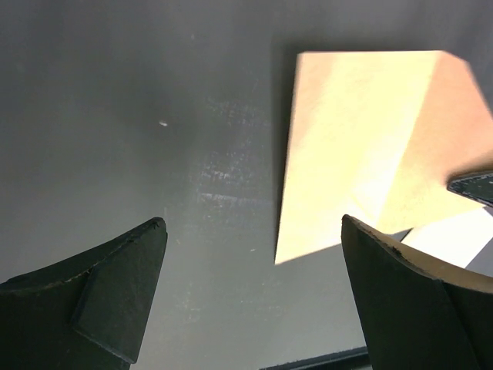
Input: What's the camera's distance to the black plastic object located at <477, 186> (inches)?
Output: I'd estimate 8.7 in.
